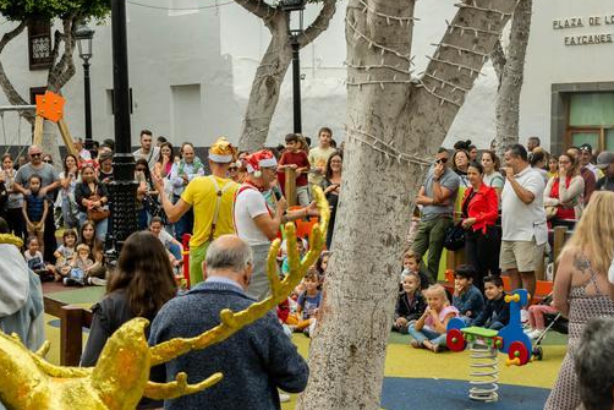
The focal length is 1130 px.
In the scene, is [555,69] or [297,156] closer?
[297,156]

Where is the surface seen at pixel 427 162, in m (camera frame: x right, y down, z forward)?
(0.68, -0.24, 6.57)

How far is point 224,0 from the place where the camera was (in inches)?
1425

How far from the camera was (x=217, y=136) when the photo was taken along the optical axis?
36012 mm

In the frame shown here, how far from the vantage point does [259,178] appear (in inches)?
473

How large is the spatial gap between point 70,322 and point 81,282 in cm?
1055

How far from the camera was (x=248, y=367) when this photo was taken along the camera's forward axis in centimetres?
475

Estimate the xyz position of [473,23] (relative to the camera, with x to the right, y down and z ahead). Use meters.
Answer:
(0.93, -1.01, 6.52)

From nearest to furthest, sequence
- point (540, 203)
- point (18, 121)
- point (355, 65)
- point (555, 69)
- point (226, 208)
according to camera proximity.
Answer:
1. point (355, 65)
2. point (226, 208)
3. point (540, 203)
4. point (555, 69)
5. point (18, 121)

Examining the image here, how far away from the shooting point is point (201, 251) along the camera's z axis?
9853 mm

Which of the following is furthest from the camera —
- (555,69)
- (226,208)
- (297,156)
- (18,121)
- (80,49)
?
(18,121)

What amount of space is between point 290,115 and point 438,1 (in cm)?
736

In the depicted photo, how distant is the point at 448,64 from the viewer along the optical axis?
6.45 meters

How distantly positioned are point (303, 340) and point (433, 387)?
7.56 ft

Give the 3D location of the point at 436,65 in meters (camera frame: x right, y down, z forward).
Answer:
(0.71, -0.77, 6.45)

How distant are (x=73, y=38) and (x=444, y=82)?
2725 centimetres

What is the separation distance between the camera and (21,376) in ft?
9.89

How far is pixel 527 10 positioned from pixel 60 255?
9.85m

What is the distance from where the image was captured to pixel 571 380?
21.3 feet

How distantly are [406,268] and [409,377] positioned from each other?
2316 mm

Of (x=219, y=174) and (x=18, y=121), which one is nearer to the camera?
(x=219, y=174)

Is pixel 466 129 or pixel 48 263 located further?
pixel 466 129

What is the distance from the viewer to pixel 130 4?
39290 millimetres
